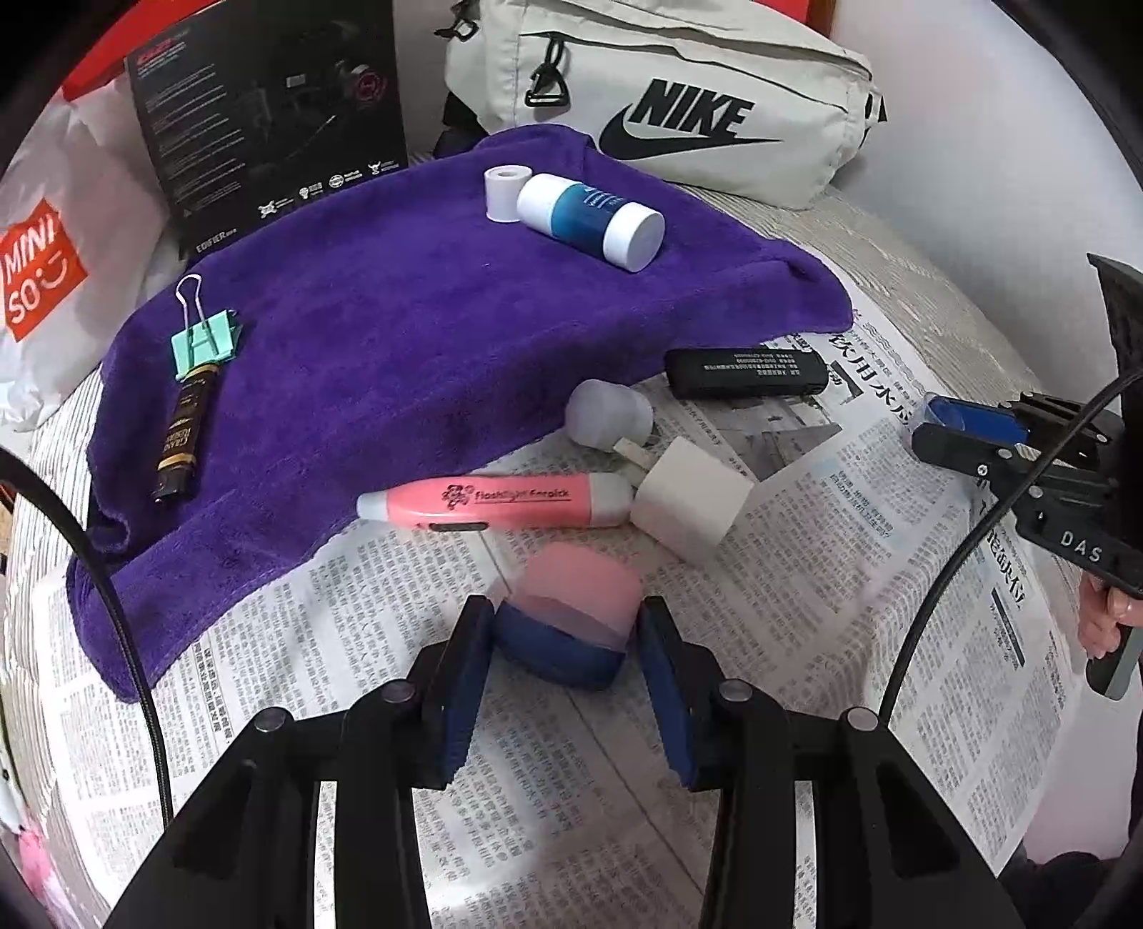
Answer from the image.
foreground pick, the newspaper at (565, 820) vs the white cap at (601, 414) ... newspaper
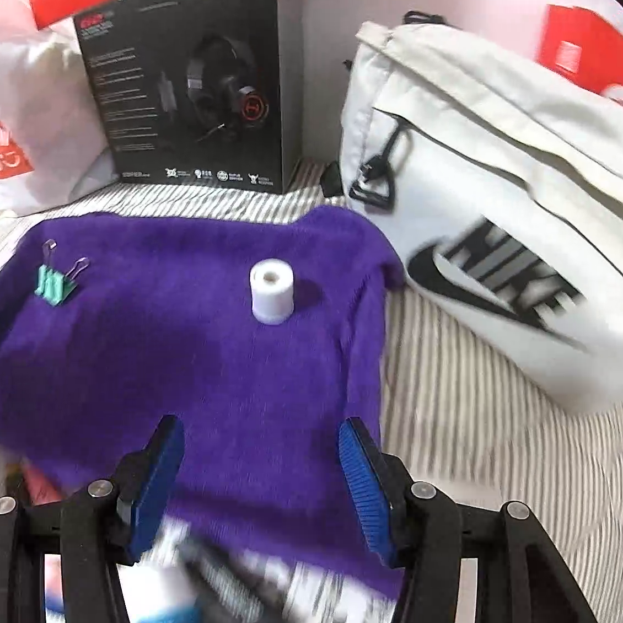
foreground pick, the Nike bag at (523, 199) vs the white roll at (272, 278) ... Nike bag
